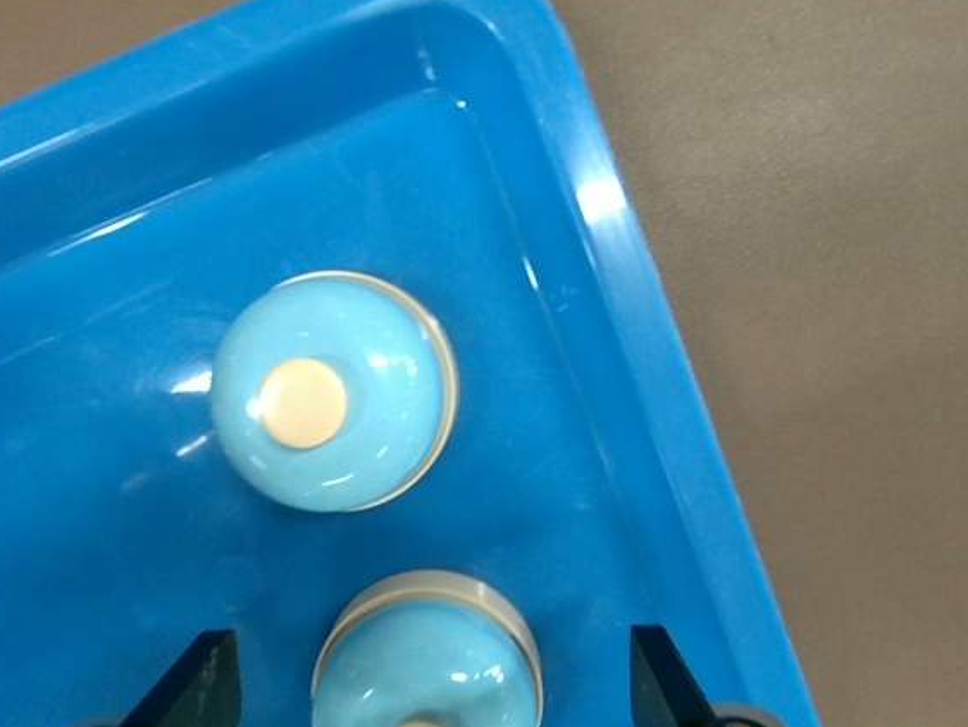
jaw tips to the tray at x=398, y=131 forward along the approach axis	0.033 m
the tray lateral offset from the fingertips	0.011 m to the left
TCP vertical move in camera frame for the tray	Up
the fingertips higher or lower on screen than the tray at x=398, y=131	Lower
